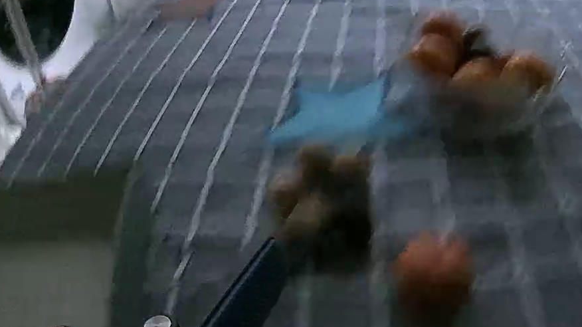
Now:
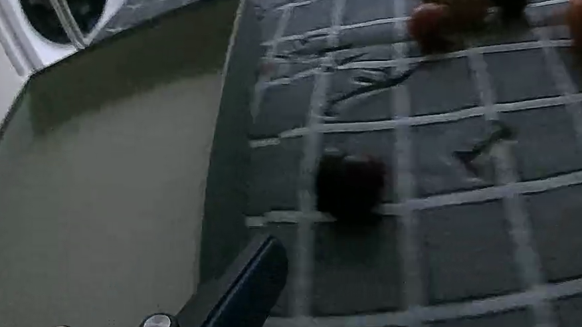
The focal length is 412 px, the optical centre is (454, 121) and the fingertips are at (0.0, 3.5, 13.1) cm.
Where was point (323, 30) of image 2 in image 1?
[184, 226]
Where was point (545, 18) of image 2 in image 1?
[389, 252]
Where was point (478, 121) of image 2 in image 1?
out of view
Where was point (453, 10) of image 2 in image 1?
[293, 240]
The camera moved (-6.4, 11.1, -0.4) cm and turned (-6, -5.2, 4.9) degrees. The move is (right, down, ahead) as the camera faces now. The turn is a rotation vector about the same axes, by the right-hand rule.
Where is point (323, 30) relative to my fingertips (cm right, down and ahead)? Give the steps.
In image 1: (184, 226)
Lens distortion: too large to triangulate
Estimated depth ≈ 23.6 cm
Right of the camera ≈ -8.0 cm
Down from the camera ≈ -5.5 cm
Offset = (right, down, depth) − fingertips = (-8.0, -5.5, 23.6) − (0.0, 3.5, 13.1) = (-8.0, -9.0, 10.5) cm
Would closing now pinch that exact spot? no
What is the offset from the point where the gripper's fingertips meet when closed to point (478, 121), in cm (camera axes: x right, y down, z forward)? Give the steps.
In image 1: out of view, so can't triangulate
Estimated depth ≈ 17.7 cm
Right of the camera = (x − centre x) × depth ÷ focal length = (478 − 454) × 17.7 ÷ 412 = 1.0 cm
Down from the camera = (y − centre y) × depth ÷ focal length = (121 − 121) × 17.7 ÷ 412 = 0.0 cm
Offset = (right, down, depth) − fingertips = (1.0, 0.0, 17.7) − (0.0, 3.5, 13.1) = (1.0, -3.5, 4.6) cm
Would closing now pinch that exact spot? no
